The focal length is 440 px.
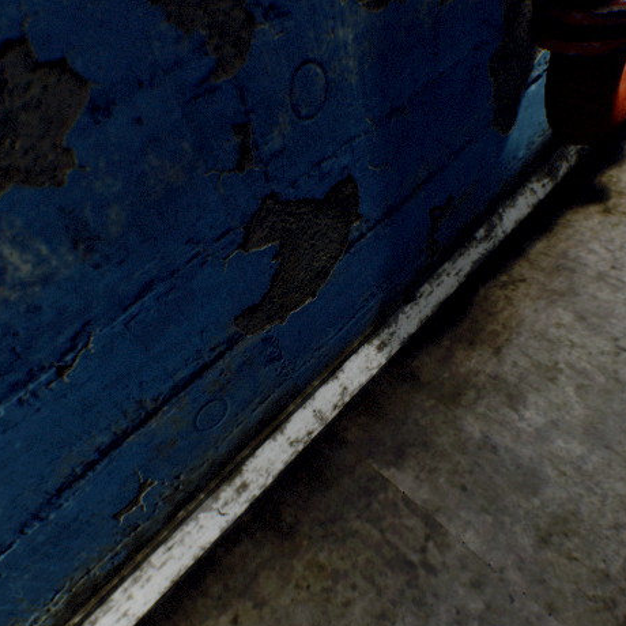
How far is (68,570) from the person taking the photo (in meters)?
1.12

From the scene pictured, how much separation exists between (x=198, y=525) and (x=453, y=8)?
5.52ft

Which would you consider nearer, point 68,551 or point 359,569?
point 68,551

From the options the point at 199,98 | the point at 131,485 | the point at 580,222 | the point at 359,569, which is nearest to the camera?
the point at 199,98

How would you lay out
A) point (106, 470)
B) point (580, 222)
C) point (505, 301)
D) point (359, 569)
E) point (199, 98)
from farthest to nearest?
1. point (580, 222)
2. point (505, 301)
3. point (359, 569)
4. point (106, 470)
5. point (199, 98)

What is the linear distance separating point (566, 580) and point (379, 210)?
1.21 m

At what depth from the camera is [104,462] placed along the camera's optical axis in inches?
40.8

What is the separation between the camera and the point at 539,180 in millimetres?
2141

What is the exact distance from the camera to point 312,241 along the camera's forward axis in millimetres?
1209

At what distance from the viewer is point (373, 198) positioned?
132 centimetres

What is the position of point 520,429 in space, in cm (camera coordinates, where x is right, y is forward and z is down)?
(73, 150, 41)

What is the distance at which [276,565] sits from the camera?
137 centimetres

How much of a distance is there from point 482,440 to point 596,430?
0.37m

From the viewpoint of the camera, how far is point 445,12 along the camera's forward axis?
3.82ft

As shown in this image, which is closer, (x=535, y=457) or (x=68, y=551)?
(x=68, y=551)

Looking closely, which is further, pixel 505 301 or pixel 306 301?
pixel 505 301

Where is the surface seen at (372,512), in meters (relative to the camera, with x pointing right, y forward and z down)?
(0.20, 1.42, 0.67)

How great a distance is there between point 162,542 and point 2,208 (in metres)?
1.12

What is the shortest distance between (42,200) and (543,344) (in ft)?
5.53

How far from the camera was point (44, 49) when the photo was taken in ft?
2.01

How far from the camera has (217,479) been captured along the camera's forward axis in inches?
55.8

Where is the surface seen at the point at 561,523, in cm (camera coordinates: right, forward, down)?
(76, 130, 65)

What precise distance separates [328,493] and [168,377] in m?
0.76
